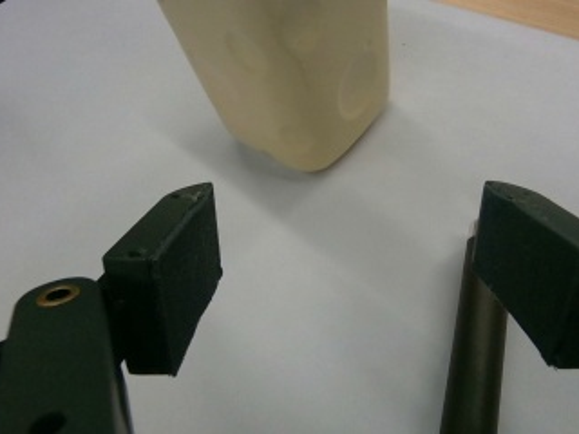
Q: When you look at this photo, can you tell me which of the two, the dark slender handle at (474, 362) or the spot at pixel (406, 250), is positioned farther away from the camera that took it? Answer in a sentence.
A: That would be the spot at pixel (406, 250).
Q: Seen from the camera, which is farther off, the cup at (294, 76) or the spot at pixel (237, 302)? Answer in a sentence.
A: The spot at pixel (237, 302) is further.
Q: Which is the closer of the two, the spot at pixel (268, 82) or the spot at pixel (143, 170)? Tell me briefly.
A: Looks like the spot at pixel (268, 82).
